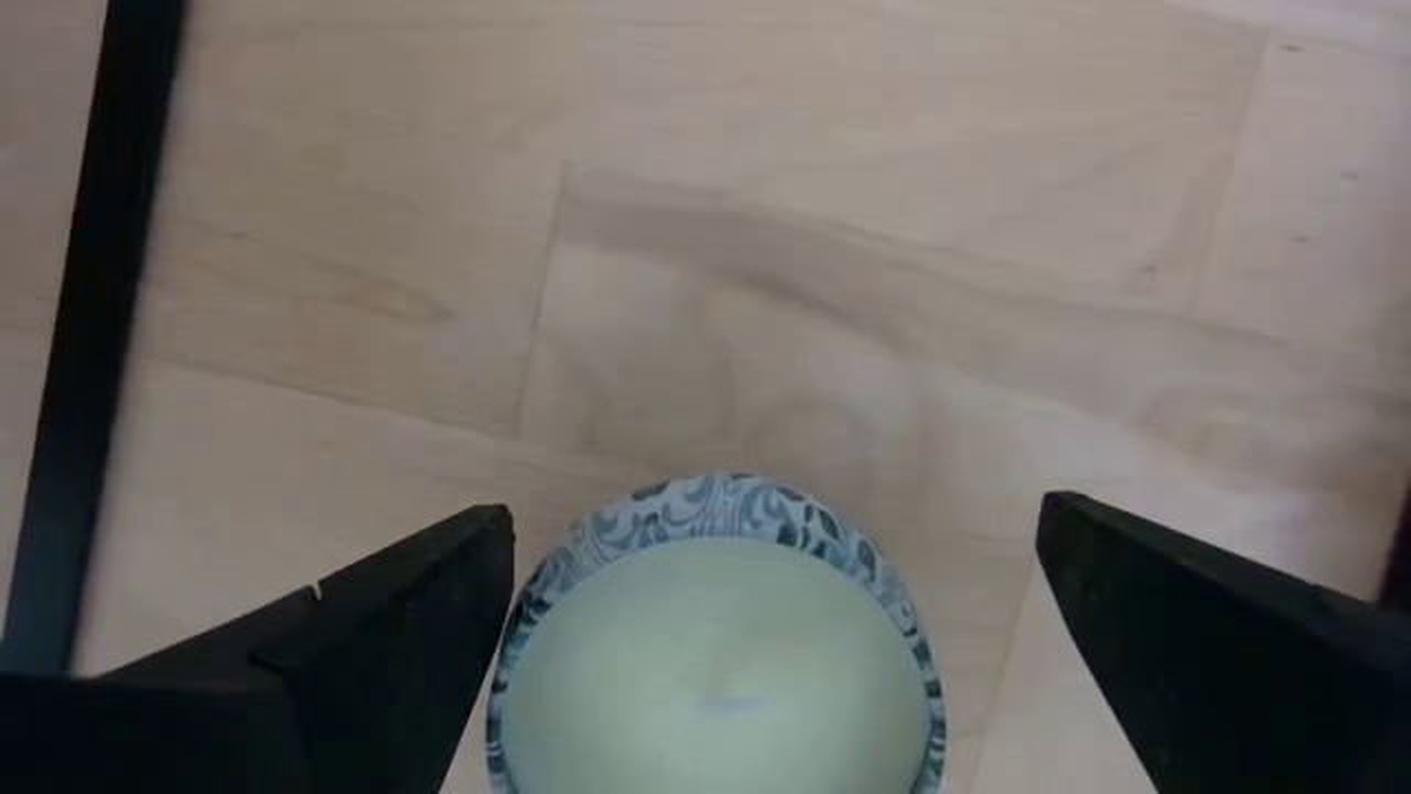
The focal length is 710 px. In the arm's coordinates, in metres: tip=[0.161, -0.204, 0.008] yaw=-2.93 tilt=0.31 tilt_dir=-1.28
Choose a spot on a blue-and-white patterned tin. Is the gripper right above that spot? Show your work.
Blue-and-white patterned tin: at (711, 640)
Where the gripper would land: (779, 522)
Offset right in the picture ≈ -0.010 m
Offset up in the picture ≈ -0.012 m
Picture right, in the arm's axes = (cos(yaw), sin(yaw)) = (cos(-2.93), sin(-2.93)) = (-0.978, -0.210)
Picture up, in the arm's axes = (-sin(yaw), cos(yaw)) = (0.210, -0.978)
Move = offset right · picture right + offset up · picture up = -0.010 · (-0.978, -0.210) + (-0.012) · (0.210, -0.978) = (0.007, 0.014) m
New position = tip + move = (0.161, -0.204) + (0.007, 0.014) = (0.168, -0.190) m
Length of the move = √(0.007² + 0.014²) = 0.016 m
Lined up (within 0.02 m)? 0.016 < 0.02, so yes
